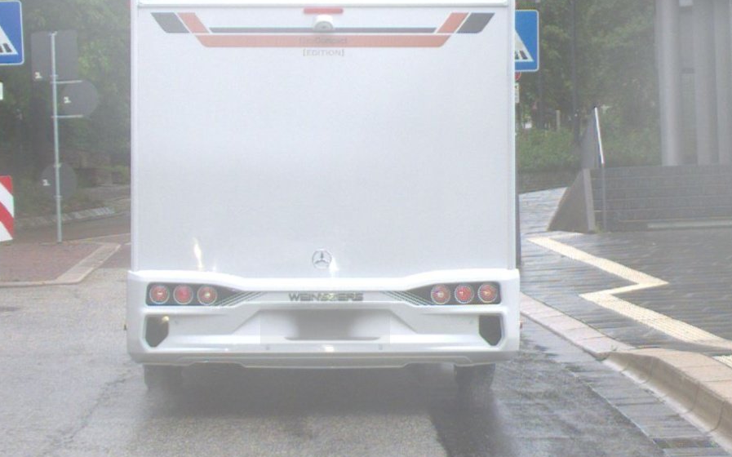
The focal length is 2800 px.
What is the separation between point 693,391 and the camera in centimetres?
1705

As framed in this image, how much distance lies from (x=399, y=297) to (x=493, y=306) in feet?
1.72

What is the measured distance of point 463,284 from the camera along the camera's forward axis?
614 inches

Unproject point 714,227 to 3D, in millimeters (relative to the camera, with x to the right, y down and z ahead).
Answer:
(4997, -15, 40014)

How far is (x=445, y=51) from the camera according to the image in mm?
15665

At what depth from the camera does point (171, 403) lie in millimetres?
16852

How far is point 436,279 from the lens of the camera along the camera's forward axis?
15.7 m

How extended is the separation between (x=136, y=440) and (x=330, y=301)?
1422 millimetres

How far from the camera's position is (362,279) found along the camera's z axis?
51.4 feet

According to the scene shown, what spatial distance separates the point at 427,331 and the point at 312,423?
2.67ft

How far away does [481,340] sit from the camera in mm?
15672

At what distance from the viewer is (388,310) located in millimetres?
15609

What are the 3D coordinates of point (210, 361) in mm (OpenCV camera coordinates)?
(-861, 738, 15583)

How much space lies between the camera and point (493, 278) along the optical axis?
15.6 metres

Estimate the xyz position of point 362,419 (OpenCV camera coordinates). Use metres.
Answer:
(-0.02, 1.08, 16.00)

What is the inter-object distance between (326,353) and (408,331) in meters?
0.48
